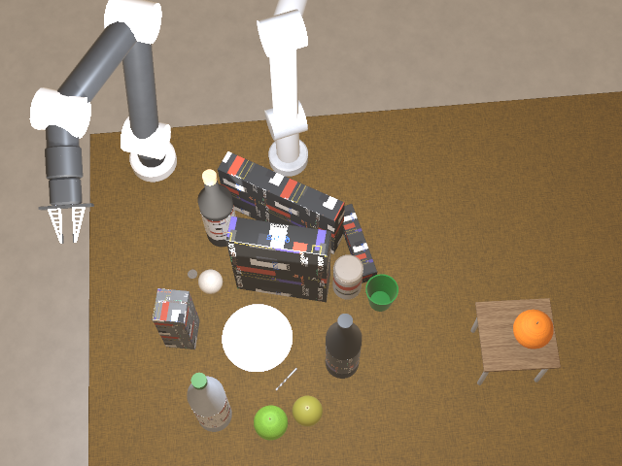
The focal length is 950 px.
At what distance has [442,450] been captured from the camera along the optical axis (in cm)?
207.4

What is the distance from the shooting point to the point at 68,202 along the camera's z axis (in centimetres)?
189.2

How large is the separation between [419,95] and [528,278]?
3.499 feet

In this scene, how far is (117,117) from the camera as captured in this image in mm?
3105

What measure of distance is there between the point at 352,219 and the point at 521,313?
470mm

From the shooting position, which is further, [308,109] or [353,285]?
[308,109]

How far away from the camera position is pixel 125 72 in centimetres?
205.6

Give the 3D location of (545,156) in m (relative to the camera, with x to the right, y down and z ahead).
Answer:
(0.579, -0.188, 2.357)

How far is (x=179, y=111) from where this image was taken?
10.213ft

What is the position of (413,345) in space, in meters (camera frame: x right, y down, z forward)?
(0.233, 0.255, 2.169)

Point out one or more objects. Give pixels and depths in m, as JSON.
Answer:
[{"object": "bottle", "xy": [343, 348], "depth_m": 1.952}, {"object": "box", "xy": [280, 258], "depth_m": 2.004}]

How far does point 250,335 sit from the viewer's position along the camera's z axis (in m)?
2.177

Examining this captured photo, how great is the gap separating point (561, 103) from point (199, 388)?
1.205 m

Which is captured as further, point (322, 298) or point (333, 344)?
point (322, 298)

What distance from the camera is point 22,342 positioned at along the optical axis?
2.807 metres

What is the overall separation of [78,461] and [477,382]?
3.924ft

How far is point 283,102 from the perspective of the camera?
2.048m

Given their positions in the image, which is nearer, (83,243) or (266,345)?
(266,345)
